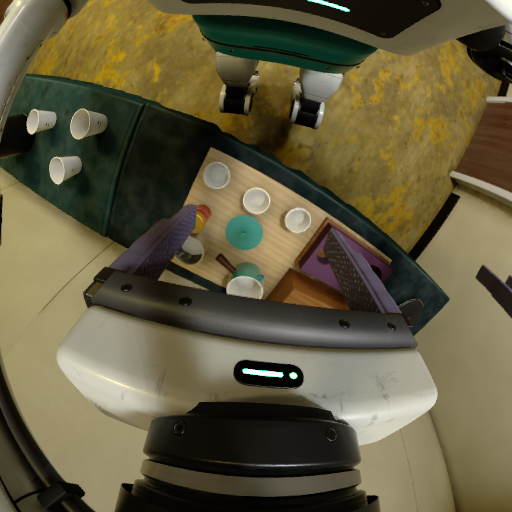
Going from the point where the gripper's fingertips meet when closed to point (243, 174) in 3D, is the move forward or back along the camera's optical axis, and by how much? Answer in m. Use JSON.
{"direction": "forward", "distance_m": 0.247}

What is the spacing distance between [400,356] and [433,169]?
1.624 m

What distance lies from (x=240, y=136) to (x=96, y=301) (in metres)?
1.201

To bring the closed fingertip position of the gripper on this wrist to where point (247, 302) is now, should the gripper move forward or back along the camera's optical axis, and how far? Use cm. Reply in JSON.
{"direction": "back", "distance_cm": 12.9}

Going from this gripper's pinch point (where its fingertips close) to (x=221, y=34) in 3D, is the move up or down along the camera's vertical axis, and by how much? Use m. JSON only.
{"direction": "up", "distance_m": 0.278}

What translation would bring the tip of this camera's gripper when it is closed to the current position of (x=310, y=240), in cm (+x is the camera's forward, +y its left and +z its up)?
(30.9, -12.6, 1.0)

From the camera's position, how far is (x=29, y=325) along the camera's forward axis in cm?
26.6

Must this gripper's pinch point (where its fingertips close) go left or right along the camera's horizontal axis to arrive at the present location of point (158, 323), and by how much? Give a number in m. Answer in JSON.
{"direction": "left", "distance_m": 0.037}

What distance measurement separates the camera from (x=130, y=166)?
451 millimetres

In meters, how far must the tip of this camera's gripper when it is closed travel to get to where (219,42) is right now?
0.305

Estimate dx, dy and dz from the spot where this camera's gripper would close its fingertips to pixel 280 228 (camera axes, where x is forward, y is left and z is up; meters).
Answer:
(0.306, -0.052, 0.038)

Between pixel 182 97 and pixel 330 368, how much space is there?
1349 mm

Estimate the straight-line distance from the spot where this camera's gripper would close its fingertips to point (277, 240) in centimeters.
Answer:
32.5

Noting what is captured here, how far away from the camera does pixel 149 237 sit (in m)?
0.127

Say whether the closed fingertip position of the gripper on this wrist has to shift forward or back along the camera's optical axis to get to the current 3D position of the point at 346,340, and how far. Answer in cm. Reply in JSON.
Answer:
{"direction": "back", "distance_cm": 13.9}

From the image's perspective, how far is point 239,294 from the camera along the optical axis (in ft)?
1.868

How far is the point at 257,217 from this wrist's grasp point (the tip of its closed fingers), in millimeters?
301

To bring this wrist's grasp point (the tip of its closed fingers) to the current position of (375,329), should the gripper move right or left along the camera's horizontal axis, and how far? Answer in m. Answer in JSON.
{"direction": "right", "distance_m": 0.041}

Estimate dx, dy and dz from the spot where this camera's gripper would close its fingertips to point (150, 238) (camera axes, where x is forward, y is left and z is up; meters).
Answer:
(-0.081, 0.072, -0.016)

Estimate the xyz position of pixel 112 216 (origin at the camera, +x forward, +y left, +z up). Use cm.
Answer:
(51.7, 40.5, 11.1)
